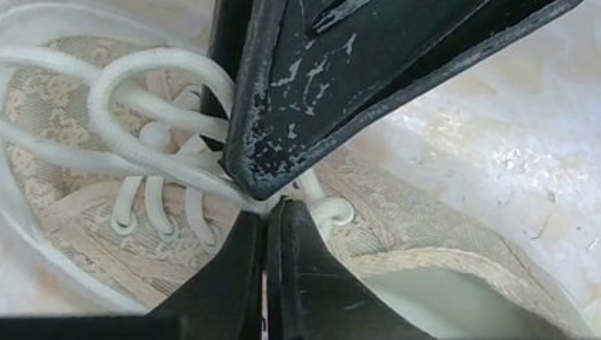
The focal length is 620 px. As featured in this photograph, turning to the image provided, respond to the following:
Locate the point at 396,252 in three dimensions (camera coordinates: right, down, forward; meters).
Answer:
(0.026, 0.023, 0.174)

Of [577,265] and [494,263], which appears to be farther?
[577,265]

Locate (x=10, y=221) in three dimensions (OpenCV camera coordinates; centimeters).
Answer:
(-9.5, 1.7, 19.9)

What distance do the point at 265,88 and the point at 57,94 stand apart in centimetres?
11.6

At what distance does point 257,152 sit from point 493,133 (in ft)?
0.531

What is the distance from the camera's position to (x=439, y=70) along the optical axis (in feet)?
0.407

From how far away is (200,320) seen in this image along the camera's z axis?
78 millimetres

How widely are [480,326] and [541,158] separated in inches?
3.76

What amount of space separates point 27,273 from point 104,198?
72mm

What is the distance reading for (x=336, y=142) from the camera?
5.05 inches

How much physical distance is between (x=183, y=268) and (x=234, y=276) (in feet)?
0.321

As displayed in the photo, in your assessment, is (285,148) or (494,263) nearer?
(285,148)

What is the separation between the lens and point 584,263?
25.4 centimetres

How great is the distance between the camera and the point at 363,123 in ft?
0.418

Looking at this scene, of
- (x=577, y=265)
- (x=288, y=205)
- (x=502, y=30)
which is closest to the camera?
(x=502, y=30)

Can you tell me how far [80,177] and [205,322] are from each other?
135mm

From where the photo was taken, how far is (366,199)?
0.179m

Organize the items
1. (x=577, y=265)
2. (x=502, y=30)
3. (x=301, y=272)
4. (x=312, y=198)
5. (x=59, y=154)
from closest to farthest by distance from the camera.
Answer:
(x=301, y=272)
(x=502, y=30)
(x=312, y=198)
(x=59, y=154)
(x=577, y=265)

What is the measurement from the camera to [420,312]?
197mm

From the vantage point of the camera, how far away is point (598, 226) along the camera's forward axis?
256 millimetres

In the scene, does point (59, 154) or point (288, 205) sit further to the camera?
point (59, 154)

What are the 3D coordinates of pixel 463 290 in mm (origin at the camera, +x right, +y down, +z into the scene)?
(48, 35, 186)

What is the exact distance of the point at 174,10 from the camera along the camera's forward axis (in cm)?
25.7
